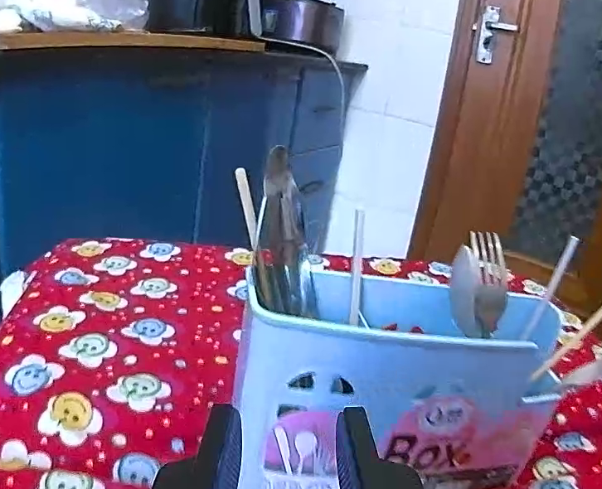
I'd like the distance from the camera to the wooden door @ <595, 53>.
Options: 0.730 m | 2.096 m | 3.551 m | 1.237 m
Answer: 1.237 m
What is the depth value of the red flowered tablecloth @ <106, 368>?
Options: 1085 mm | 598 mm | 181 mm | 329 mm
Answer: 329 mm
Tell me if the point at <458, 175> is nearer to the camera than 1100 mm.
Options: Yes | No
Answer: No
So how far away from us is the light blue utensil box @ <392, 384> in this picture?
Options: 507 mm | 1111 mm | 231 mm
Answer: 231 mm
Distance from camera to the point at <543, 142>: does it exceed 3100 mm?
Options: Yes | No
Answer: No
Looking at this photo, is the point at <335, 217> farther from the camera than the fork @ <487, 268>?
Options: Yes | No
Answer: Yes
